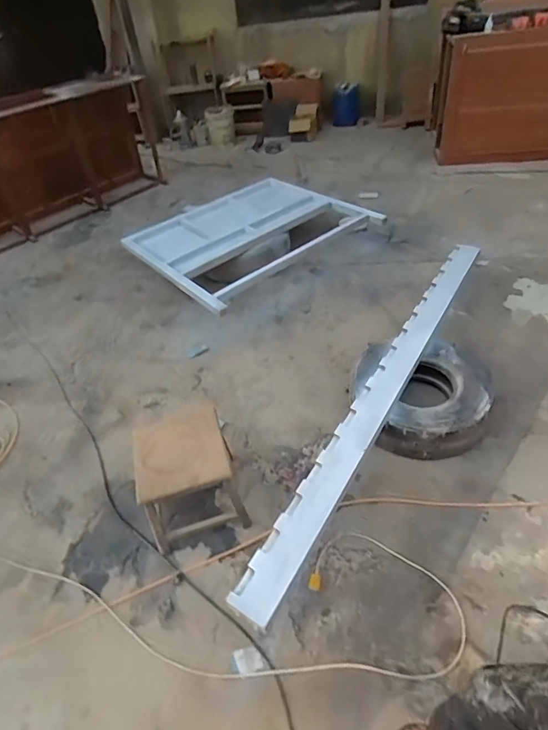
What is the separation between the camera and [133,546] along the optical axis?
1429 millimetres

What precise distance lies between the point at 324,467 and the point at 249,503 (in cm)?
31.8

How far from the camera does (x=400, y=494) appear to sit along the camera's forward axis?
4.797ft

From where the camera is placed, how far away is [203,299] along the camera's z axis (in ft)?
6.58

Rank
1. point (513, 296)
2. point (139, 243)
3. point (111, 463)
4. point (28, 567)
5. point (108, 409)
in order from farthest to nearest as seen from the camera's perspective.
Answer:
point (139, 243), point (513, 296), point (108, 409), point (111, 463), point (28, 567)

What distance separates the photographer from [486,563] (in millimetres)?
1289

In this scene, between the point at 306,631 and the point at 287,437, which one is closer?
the point at 306,631

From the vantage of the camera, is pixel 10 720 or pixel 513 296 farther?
pixel 513 296

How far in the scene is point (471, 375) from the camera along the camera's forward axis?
160.8 centimetres

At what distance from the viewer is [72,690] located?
117.1cm

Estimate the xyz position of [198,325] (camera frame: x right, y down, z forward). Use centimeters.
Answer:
(-39.2, -21.2, 228.1)

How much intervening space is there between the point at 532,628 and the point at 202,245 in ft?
6.60

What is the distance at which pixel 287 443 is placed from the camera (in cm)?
165.2

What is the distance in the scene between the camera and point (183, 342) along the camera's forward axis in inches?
83.88

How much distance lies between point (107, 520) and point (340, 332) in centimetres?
119.9

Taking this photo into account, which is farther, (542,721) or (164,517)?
(164,517)

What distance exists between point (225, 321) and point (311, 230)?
2.705 ft

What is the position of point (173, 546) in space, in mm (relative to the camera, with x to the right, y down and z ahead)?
(-320, 573, 1421)

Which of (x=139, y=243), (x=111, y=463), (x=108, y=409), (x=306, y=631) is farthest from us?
(x=139, y=243)

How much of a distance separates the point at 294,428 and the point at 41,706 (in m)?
1.07

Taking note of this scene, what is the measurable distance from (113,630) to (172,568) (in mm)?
214

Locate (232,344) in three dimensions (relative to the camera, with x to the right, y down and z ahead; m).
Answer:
(-0.194, -0.102, 2.064)

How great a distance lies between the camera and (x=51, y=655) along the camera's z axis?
4.005ft
